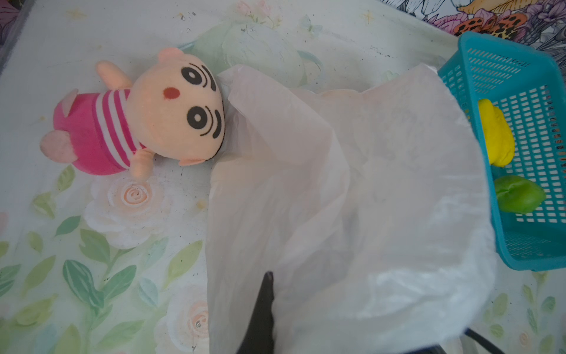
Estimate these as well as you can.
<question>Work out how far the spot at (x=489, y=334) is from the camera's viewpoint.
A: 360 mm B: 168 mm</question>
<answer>A</answer>
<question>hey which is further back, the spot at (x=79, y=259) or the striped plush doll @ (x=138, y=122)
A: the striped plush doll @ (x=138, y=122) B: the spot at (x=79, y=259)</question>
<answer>B</answer>
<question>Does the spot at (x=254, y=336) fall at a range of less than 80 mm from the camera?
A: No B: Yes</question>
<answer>B</answer>
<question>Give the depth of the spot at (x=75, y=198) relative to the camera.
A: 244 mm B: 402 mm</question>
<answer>A</answer>
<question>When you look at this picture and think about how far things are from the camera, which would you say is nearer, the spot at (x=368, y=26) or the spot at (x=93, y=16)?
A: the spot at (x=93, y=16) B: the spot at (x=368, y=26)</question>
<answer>A</answer>
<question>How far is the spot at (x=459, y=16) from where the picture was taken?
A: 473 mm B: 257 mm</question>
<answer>A</answer>
